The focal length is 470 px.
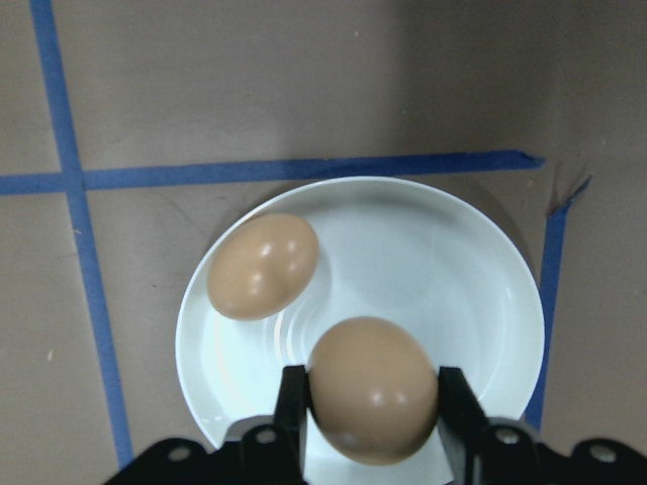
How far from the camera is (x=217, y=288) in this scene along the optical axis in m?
0.206

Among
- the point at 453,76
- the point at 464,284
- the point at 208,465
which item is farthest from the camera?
the point at 464,284

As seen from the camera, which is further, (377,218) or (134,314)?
(134,314)

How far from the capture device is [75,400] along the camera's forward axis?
0.858 feet

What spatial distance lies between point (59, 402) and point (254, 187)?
167 mm

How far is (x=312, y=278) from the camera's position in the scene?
0.236m

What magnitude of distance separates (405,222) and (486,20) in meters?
0.097

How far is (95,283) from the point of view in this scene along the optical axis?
0.792ft

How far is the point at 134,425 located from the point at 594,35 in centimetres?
30.9

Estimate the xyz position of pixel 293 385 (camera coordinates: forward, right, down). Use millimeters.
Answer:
(137, -10, 42)

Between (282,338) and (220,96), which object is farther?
(282,338)

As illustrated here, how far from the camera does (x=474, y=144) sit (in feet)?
0.731

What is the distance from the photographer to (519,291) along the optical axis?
9.01 inches

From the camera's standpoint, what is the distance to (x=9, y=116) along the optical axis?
0.218m

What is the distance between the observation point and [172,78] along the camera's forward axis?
0.701 feet

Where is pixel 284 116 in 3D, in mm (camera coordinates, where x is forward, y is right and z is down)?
(219, -20, -59)

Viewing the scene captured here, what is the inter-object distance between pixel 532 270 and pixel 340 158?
11.4 cm

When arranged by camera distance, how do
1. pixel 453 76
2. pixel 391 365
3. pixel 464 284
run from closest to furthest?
1. pixel 391 365
2. pixel 453 76
3. pixel 464 284

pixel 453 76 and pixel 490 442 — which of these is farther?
pixel 453 76

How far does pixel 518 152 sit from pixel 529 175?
13 millimetres

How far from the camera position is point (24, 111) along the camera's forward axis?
0.713 feet

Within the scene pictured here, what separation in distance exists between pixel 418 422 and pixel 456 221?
112 mm

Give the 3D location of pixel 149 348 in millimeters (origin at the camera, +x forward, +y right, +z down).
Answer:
(252, -96, 57)
